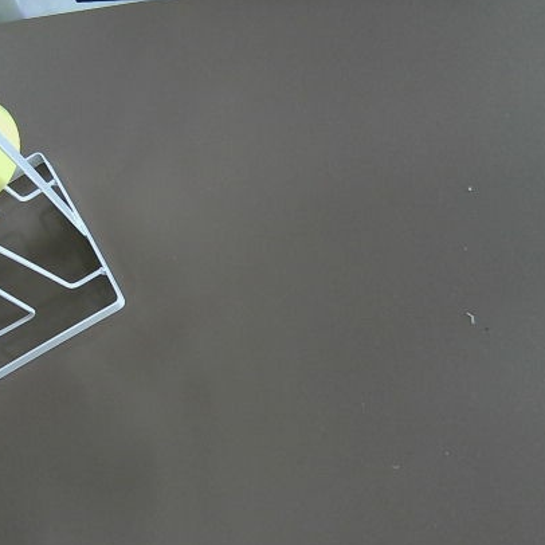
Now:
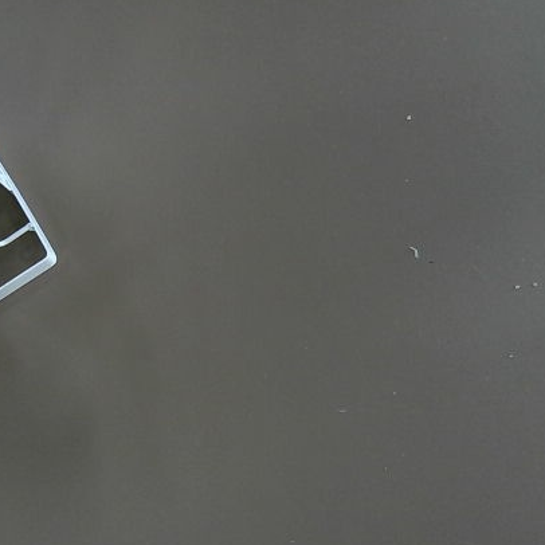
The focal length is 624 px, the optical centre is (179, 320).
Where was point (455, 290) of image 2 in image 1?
[509, 357]
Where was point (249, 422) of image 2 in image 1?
[303, 471]
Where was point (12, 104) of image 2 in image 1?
[89, 152]
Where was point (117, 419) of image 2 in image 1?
[176, 460]
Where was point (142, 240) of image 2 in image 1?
[208, 290]
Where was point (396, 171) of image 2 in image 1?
[456, 239]
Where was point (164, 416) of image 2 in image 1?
[222, 461]
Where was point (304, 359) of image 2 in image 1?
[359, 414]
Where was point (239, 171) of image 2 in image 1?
[304, 229]
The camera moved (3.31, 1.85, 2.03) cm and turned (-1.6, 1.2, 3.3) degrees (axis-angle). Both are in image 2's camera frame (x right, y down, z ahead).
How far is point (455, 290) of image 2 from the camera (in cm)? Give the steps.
In image 1: (509, 357)
Lens distortion: small
With the camera's turn undone = (509, 357) rotated by (1.6, -1.2, -3.3) degrees = (493, 321)
Shift in x = 493 − 455 = 38 px
Pixels from centre = 493 − 179 = 314 px
Depth = (focal length × move right − pixels from centre × move ahead) / shift = (624 × 3.31 − 314 × 2.03) / 38 = (2065.44 − 637.42) / 38 = 1428.02 / 38 = 37.6 cm
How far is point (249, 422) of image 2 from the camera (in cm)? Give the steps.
In image 1: (303, 471)
Lens distortion: small
With the camera's turn undone = (303, 471) rotated by (1.6, -1.2, -3.3) degrees = (297, 445)
Shift in x = 297 − 249 = 48 px
Pixels from centre = 297 − 179 = 118 px
Depth = (focal length × move right − pixels from centre × move ahead) / shift = (624 × 3.31 − 118 × 2.03) / 48 = (2065.44 − 239.54) / 48 = 1825.9 / 48 = 38.0 cm
